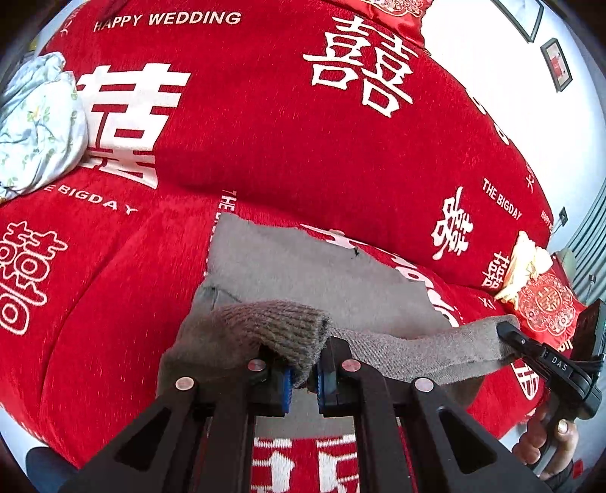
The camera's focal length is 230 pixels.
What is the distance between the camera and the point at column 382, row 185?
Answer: The depth is 0.461 meters.
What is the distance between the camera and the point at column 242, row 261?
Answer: The depth is 0.295 meters.
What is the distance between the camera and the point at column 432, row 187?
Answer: The depth is 0.490 meters.
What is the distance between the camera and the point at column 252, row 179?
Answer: The depth is 0.421 meters.
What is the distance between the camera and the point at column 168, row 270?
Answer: The depth is 0.262 meters.
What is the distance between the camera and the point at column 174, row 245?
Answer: The depth is 0.302 meters.
